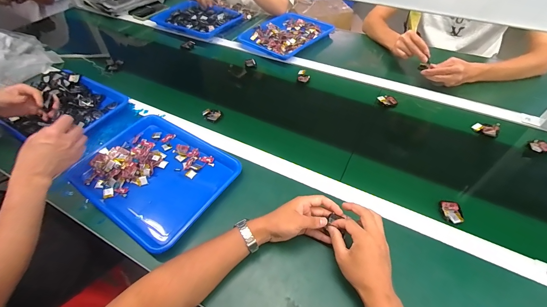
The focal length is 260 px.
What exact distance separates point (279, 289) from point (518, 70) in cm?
89.5

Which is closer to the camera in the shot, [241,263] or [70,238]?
[241,263]

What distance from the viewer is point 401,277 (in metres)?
0.47

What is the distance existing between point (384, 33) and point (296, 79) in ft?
1.31

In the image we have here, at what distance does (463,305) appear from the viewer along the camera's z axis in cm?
42.2

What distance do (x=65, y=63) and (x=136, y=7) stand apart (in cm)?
42.5

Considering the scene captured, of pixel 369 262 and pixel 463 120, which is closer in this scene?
pixel 369 262

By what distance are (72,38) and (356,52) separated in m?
1.40

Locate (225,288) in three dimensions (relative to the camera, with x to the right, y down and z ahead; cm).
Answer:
(-8.1, 22.7, 44.3)

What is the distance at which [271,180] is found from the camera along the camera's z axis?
1.923 feet

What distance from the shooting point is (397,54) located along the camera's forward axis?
2.654 feet

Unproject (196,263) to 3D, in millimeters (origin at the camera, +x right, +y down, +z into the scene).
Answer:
(-122, 175, 419)

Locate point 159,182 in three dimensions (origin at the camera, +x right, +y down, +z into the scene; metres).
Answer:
(-0.255, 0.065, 0.588)

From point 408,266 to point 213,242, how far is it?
1.155ft

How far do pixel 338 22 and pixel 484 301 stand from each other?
2.18 metres

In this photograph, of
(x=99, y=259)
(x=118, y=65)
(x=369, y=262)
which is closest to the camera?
(x=369, y=262)

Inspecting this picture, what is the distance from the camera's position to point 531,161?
72.2 cm

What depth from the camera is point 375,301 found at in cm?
36.7

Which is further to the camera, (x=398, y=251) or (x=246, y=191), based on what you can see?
(x=246, y=191)

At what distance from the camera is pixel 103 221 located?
21.10 inches

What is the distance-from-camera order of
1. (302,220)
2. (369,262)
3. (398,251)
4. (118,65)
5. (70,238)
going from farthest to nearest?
(118,65), (70,238), (398,251), (302,220), (369,262)

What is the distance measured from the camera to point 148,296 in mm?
379

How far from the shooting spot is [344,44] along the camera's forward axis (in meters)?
1.00
